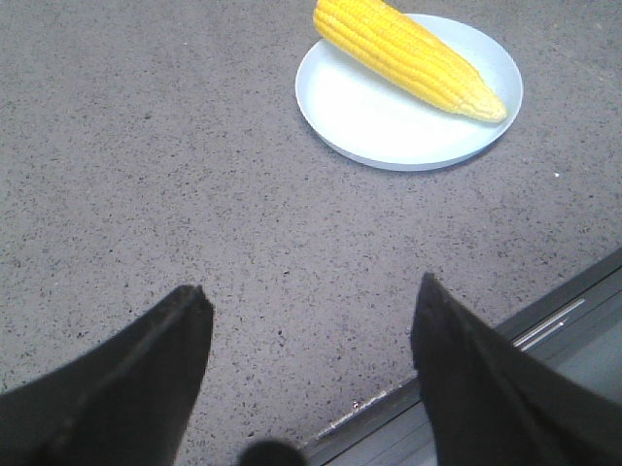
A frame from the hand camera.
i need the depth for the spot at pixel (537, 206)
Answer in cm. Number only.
33.7

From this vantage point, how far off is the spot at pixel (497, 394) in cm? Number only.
7.9

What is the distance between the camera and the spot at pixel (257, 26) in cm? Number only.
48.3

